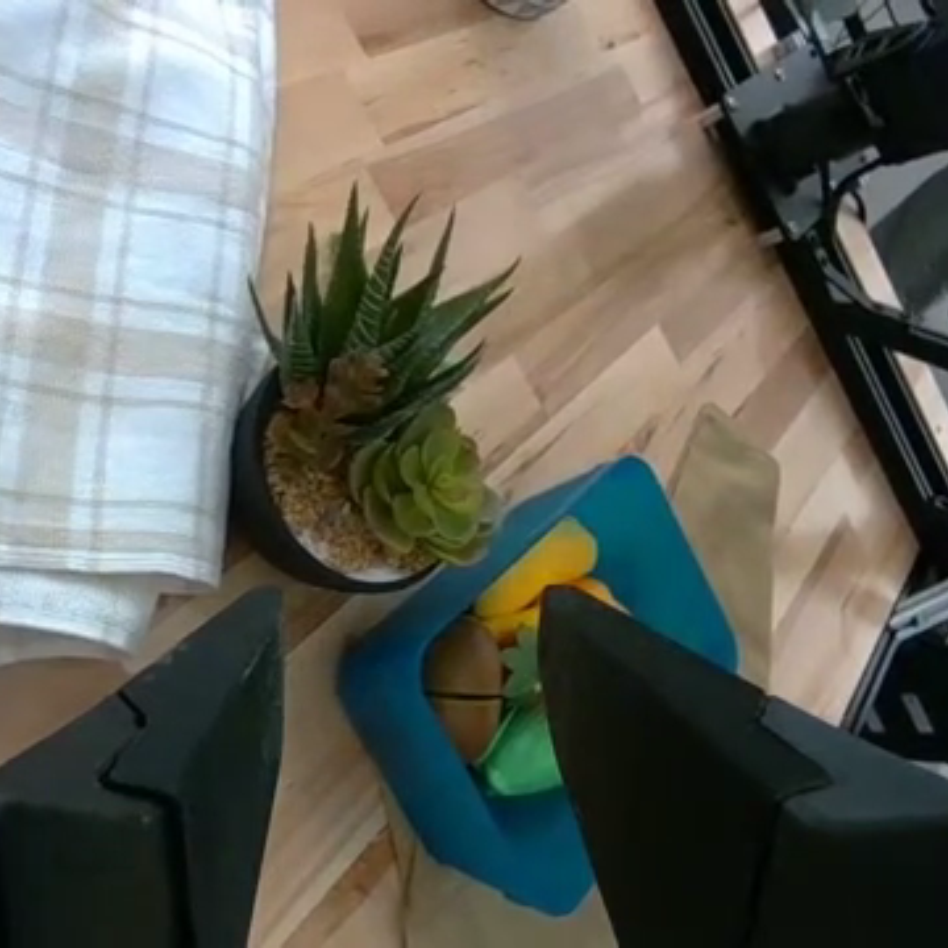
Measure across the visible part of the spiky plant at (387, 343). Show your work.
Real size ~ 6.9 cm
Opposite edges: (303, 258), (444, 400)
Apparent size = sqrt((444 - 303)**2 + (400 - 258)**2) = 200 px
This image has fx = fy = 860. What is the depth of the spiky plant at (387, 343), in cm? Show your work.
Depth = focal length * real size / apparent size = 860 * 6.9 / 200 = 29.7 cm
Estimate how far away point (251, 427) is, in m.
0.31
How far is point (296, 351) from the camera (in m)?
0.28
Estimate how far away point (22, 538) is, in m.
0.28
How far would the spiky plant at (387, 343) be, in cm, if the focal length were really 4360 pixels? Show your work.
Depth = focal length * real size / apparent size = 4360 * 6.9 / 200 = 150.4 cm
